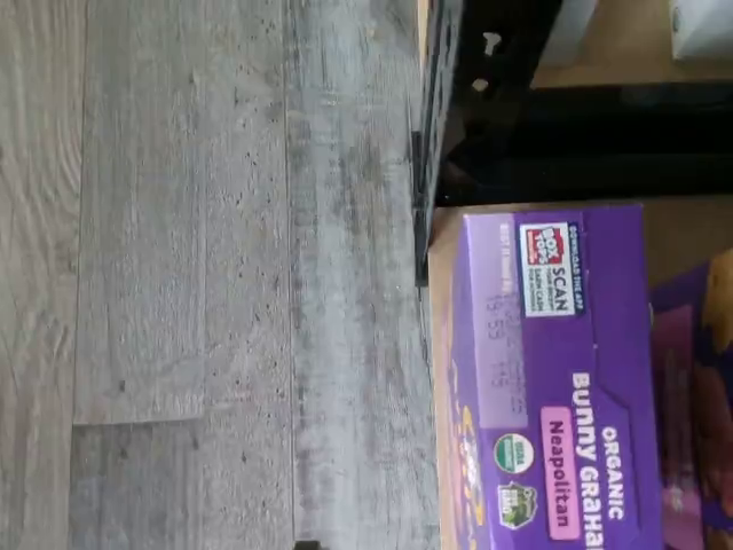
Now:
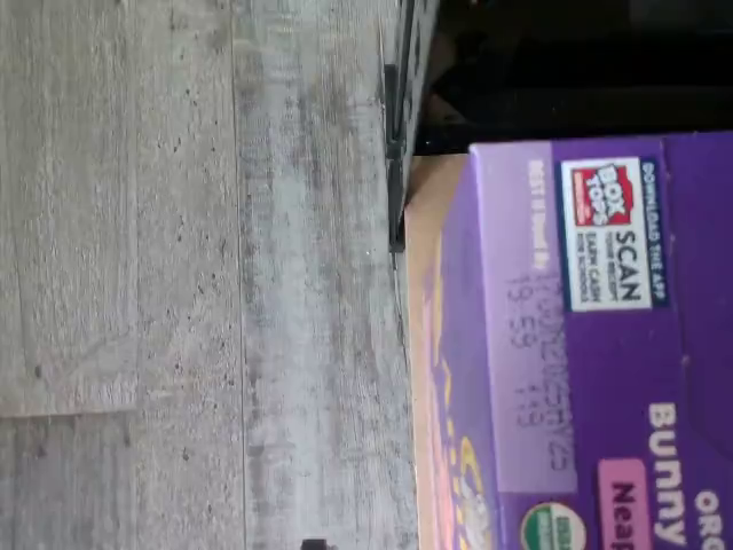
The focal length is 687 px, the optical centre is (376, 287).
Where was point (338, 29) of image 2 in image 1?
[373, 102]
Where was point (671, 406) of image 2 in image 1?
[586, 374]
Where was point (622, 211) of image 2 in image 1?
[556, 255]
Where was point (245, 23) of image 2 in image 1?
[296, 98]
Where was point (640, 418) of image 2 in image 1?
[567, 382]
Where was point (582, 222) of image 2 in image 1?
[532, 262]
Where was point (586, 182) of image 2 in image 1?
[535, 238]
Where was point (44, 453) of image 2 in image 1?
[126, 455]
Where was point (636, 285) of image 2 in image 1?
[565, 301]
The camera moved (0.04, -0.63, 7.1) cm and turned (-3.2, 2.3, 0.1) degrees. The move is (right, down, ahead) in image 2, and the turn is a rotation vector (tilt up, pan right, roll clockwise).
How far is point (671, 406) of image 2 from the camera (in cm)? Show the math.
Same point in image 1: (586, 374)
Lens distortion: small
Corrected for the turn = (586, 374) rotated by (3.2, -2.3, -0.1) degrees = (555, 334)
Shift in x = 555 − 671 = -116 px
Pixels from centre = 555 − 376 = 179 px
Depth = (focal length × move right − pixels from centre × move ahead) ÷ shift = (687 × 0.04 − 179 × 7.1) ÷ (-116) = (27.48 − 1270.9) ÷ (-116) = -1243.42 ÷ (-116) = 10.7 cm
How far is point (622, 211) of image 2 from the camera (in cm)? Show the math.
Same point in image 1: (556, 255)
Lens distortion: small
Corrected for the turn = (556, 255) rotated by (3.2, -2.3, -0.1) degrees = (527, 217)
Shift in x = 527 − 622 = -95 px
Pixels from centre = 527 − 376 = 151 px
Depth = (focal length × move right − pixels from centre × move ahead) ÷ shift = (687 × 0.04 − 151 × 7.1) ÷ (-95) = (27.48 − 1072.1) ÷ (-95) = -1044.62 ÷ (-95) = 11.0 cm
